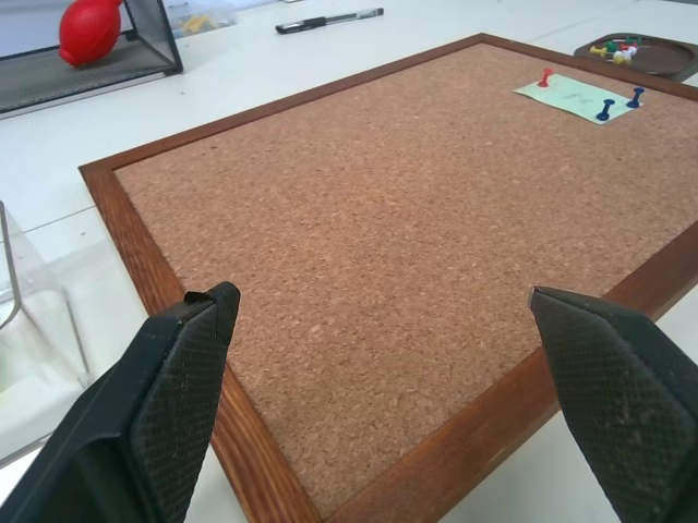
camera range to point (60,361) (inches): 6.9
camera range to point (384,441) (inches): 5.4
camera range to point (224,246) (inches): 8.3
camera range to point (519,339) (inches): 6.3
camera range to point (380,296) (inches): 7.1
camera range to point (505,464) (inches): 5.3
